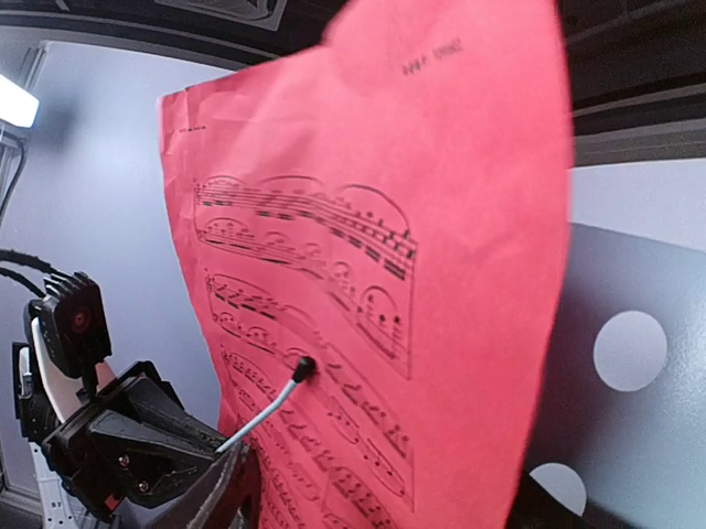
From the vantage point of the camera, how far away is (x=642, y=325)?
0.07 metres

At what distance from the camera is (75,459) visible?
14.2cm

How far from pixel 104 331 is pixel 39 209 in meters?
0.52

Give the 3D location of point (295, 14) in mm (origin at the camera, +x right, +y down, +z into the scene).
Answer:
(-475, -1854, 2354)

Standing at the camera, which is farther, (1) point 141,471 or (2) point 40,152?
(2) point 40,152

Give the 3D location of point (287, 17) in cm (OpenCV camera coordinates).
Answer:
(-53.0, -182.7, 234.2)

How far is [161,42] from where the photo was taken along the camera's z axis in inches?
84.92

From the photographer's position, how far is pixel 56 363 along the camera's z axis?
151mm

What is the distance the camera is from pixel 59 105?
1.528 feet

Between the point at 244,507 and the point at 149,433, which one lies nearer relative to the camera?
the point at 244,507

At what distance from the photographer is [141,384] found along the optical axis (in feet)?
0.64

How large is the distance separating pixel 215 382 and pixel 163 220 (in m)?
0.30

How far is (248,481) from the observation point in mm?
87

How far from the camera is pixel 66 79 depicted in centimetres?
46.4

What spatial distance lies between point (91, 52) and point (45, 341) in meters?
0.61

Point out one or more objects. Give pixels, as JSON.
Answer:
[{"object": "red sheet", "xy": [441, 220]}]

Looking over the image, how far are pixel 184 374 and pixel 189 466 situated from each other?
0.49 meters

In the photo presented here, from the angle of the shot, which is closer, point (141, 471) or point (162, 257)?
point (141, 471)
